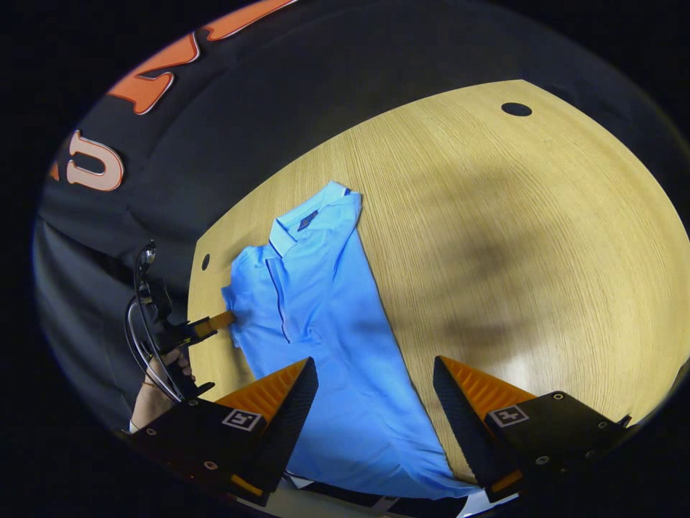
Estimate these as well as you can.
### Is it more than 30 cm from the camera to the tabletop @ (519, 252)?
Nope.

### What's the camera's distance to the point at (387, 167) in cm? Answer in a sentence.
The point at (387, 167) appears at a camera distance of 31.7 cm.

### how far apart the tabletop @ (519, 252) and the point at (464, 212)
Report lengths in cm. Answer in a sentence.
The direct distance between the tabletop @ (519, 252) and the point at (464, 212) works out to 7.9 cm.

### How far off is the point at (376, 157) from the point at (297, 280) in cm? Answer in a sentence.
In the real scene, the point at (297, 280) and the point at (376, 157) are separated by 25.1 cm, point to point.

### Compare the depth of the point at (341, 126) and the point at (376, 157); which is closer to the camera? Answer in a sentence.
Of the two, the point at (341, 126) and the point at (376, 157), the one nearest the camera is the point at (376, 157).

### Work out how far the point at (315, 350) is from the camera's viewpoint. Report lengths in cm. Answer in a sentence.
The depth of the point at (315, 350) is 26.9 cm.

